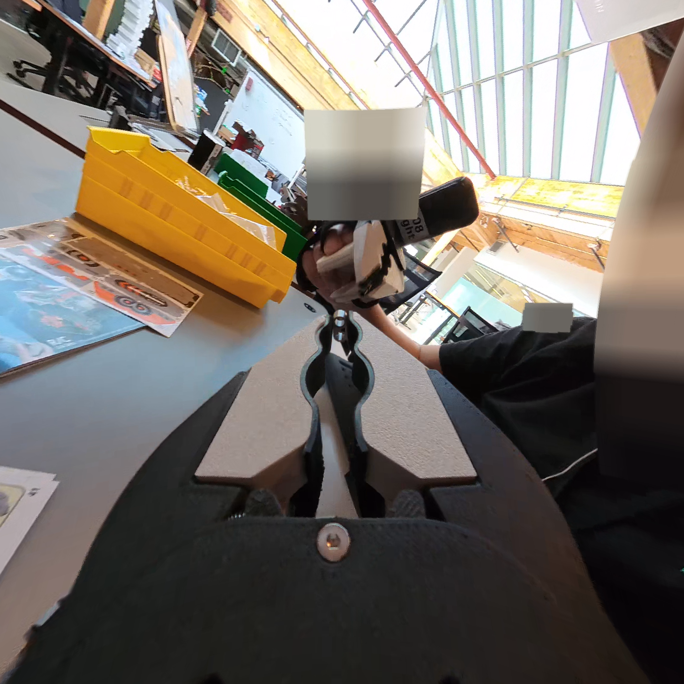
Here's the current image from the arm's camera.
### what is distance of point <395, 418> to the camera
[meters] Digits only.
0.078

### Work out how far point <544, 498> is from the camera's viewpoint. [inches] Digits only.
2.4

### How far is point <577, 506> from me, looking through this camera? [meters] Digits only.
0.272

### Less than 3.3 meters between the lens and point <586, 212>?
nope

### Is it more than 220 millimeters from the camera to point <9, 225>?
yep

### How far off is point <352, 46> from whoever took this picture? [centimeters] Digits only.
482.6

